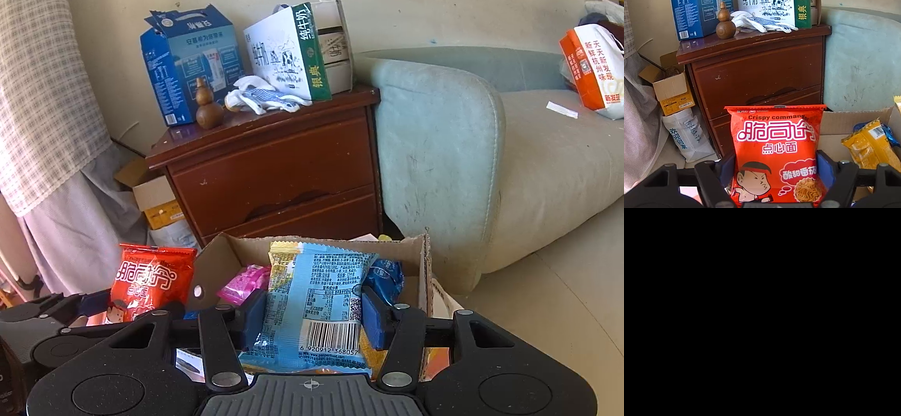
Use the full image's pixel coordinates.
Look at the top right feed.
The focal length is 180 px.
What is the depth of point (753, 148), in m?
0.134
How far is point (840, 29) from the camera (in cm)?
50.5
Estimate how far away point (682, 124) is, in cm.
61.1
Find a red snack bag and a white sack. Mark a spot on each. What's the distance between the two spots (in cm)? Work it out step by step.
Red snack bag: pixel (775, 154), depth ≈ 13.1 cm
White sack: pixel (687, 134), depth ≈ 64.0 cm
Offset across the image ≈ 35.5 cm
Depth offset = 64.0 − 13.1 = 50.9 cm
Straight-line distance = √(offset across the image² + depth offset²) = √(35.5² + 50.9²) = 62.1 cm
